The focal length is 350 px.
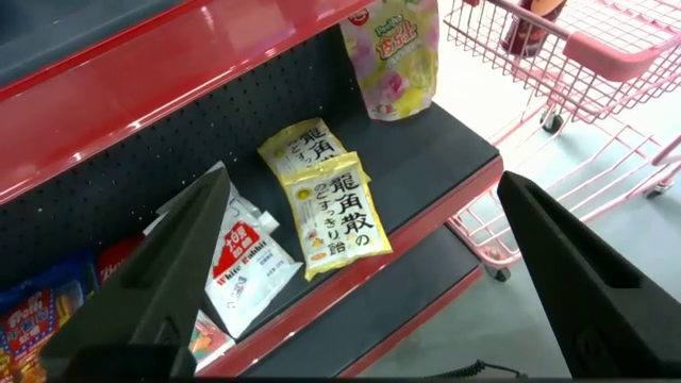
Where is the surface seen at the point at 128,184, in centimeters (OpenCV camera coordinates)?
(-34.0, -2.5, 56.7)

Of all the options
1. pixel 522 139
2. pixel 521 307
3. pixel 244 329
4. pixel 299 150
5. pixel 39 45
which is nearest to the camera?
pixel 39 45

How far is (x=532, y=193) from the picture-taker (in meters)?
0.111

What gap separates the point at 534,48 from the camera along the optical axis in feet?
1.599

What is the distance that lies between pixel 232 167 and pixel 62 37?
0.501m

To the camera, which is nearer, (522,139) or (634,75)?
(634,75)

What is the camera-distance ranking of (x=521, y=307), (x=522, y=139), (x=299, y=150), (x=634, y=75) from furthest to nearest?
(x=522, y=139) → (x=521, y=307) → (x=299, y=150) → (x=634, y=75)

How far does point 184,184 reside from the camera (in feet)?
2.043

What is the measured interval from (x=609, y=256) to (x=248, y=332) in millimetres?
485

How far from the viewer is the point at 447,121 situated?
0.640m

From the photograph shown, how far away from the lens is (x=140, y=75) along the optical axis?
169 mm

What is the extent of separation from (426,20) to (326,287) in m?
0.460

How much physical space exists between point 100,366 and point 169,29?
156 millimetres

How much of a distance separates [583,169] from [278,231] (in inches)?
38.12

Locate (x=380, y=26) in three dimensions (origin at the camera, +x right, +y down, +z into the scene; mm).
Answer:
(65, -277, 559)

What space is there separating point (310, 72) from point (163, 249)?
1.897 ft

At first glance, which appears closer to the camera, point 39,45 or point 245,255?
point 39,45

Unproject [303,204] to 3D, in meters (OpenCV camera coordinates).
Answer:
(-0.057, 0.008, 0.563)

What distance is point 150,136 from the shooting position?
53.6cm

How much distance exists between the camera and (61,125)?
163mm

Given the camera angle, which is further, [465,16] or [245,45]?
[465,16]

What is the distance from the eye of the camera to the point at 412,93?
0.625m

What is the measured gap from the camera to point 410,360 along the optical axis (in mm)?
896
